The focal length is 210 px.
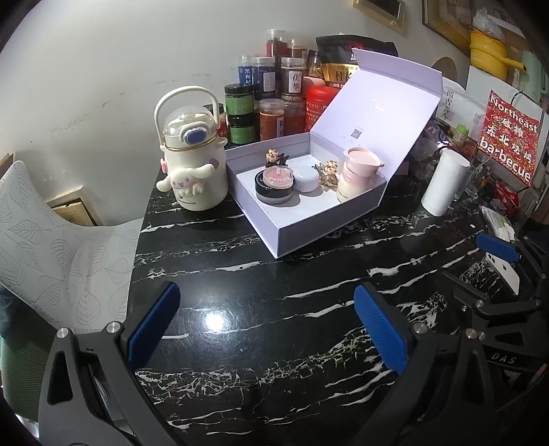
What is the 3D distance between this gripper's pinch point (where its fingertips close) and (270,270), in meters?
0.144

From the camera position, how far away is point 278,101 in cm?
45.0

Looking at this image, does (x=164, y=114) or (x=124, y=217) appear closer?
(x=164, y=114)

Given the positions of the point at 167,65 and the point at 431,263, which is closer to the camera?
the point at 431,263

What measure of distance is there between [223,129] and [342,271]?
1.418 ft

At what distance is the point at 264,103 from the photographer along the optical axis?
1.446 ft

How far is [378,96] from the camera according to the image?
0.341 meters

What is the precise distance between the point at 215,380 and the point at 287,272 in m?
0.162

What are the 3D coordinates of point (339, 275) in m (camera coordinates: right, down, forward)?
(0.095, 0.074, 0.262)

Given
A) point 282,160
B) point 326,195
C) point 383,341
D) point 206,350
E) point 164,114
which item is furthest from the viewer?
point 164,114

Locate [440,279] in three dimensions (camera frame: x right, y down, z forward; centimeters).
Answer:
(27.2, 9.5, 24.0)

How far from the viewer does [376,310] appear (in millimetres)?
82

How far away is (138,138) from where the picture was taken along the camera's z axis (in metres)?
0.556

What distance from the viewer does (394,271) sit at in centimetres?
26.0

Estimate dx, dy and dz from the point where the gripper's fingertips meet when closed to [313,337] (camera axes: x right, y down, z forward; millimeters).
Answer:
(51, 97, 76)

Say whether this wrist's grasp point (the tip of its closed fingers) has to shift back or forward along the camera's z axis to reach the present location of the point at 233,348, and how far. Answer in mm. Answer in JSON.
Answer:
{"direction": "forward", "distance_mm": 67}

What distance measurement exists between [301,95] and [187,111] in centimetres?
34.7

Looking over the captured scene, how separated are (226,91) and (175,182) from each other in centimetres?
30.5

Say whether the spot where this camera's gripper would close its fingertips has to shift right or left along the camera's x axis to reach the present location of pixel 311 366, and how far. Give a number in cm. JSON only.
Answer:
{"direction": "right", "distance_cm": 4.6}

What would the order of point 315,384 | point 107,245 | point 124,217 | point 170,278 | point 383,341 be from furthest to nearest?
point 124,217 > point 107,245 > point 170,278 > point 315,384 > point 383,341

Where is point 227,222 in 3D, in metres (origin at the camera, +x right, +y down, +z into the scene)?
(-0.065, 0.004, 0.333)

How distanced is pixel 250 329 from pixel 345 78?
0.577 m

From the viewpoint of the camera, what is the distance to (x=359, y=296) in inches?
4.04

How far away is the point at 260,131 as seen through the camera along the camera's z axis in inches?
20.63

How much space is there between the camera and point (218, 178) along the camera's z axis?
0.312m

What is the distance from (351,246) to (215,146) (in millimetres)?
248

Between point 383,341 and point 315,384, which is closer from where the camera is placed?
point 383,341
